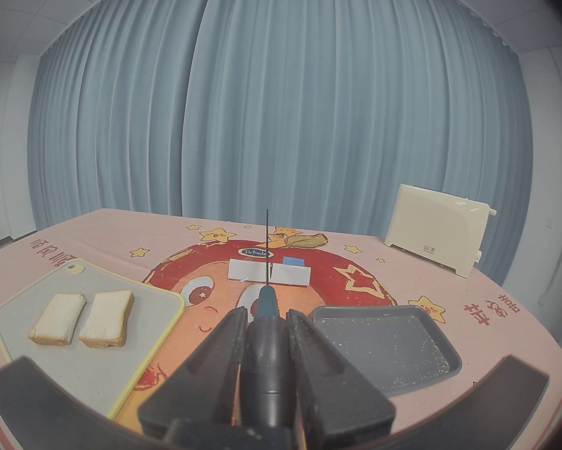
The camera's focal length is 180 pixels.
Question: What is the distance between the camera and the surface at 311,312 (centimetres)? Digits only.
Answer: 18.4

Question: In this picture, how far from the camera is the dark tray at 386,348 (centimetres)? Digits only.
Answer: 14.5

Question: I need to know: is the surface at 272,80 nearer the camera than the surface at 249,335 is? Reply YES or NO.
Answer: NO

